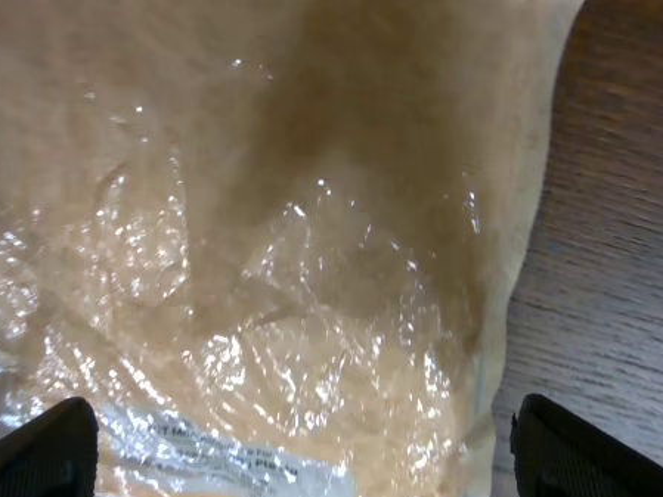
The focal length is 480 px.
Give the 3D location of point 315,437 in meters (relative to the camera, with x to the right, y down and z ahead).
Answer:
(-0.005, 0.055, 0.139)

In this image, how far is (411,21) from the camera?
3.58 inches

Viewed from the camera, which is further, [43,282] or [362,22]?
[43,282]

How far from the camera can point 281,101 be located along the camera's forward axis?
0.328 ft

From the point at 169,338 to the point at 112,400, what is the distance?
1.28 inches

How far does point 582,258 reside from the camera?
0.107 m

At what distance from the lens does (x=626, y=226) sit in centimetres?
10.3

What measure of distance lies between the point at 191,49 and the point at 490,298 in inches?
3.41

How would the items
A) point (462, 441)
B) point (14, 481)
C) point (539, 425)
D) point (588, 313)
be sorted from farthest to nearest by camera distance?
point (462, 441) → point (588, 313) → point (539, 425) → point (14, 481)

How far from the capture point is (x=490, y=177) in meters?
0.102

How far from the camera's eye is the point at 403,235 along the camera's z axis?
0.360 feet

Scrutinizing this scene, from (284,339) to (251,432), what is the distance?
36mm

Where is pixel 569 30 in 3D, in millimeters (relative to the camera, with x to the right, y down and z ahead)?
(44, -40, 89)

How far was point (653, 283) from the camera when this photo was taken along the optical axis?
4.25 inches

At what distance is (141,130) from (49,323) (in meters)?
0.066

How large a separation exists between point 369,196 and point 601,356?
0.070 m

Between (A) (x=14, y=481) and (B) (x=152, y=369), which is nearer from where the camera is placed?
(A) (x=14, y=481)

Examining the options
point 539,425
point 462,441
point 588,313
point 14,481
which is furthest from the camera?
point 462,441

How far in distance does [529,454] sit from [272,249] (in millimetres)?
70

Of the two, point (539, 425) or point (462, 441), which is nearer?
point (539, 425)

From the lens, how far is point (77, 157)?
0.365 feet

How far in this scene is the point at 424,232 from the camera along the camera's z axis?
0.109 meters

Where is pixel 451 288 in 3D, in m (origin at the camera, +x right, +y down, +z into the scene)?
(0.028, 0.009, 0.114)
